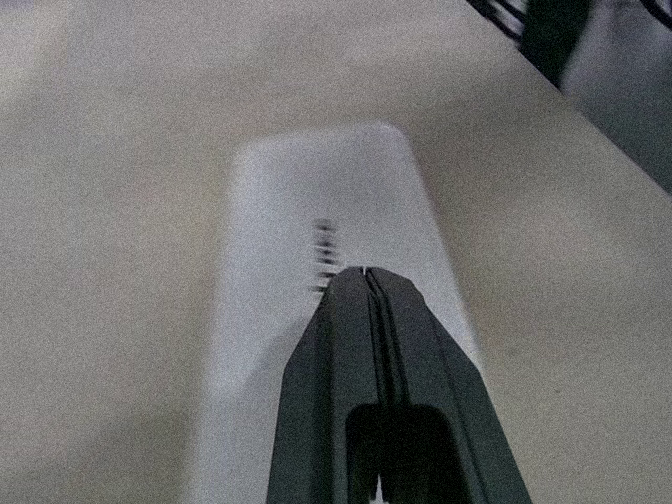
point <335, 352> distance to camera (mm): 64
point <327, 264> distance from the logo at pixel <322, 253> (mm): 5
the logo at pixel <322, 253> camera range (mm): 139
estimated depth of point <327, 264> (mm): 136
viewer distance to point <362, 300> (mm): 75
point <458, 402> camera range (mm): 60
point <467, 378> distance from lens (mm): 64
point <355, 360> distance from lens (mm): 63
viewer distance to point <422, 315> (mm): 72
